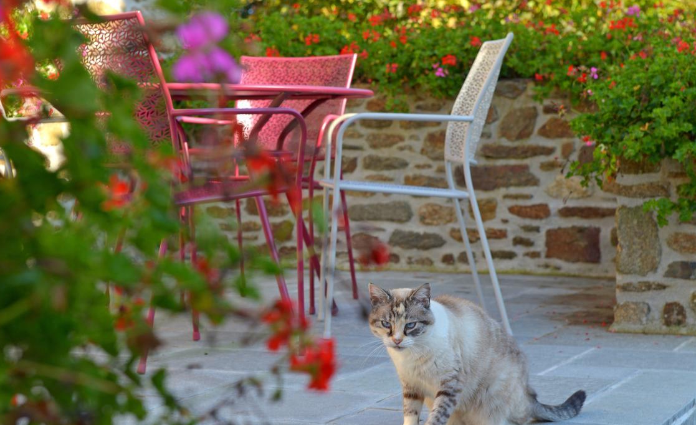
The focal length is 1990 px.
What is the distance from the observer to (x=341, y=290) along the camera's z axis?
9014 mm

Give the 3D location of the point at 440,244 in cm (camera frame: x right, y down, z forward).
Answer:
(51, 18, 1091)

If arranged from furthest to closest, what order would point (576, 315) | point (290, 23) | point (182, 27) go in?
point (290, 23) → point (576, 315) → point (182, 27)

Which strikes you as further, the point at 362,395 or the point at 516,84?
the point at 516,84

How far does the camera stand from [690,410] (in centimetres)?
509

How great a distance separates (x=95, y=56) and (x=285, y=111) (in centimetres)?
57

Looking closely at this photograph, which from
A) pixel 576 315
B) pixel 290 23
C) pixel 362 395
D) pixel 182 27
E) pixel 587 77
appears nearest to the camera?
pixel 182 27

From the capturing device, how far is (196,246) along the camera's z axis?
1.68 metres

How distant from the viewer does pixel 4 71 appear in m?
1.26

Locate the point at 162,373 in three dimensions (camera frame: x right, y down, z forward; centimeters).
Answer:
(-16, 14, 172)

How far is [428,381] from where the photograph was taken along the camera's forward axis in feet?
14.2

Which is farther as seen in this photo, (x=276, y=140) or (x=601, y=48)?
(x=601, y=48)

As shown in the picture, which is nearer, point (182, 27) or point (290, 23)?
point (182, 27)

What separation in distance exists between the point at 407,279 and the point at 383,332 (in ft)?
18.6

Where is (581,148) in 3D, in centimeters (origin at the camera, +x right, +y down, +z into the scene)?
(120, -33, 1028)

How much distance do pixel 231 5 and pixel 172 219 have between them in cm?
18

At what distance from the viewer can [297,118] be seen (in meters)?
5.95

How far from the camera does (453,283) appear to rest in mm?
9901

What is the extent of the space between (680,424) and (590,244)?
214 inches

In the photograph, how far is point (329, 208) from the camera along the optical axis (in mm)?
8875

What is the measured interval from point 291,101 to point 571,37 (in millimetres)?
1921

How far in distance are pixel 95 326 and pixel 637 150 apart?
5396mm

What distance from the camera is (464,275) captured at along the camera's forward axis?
1053 cm
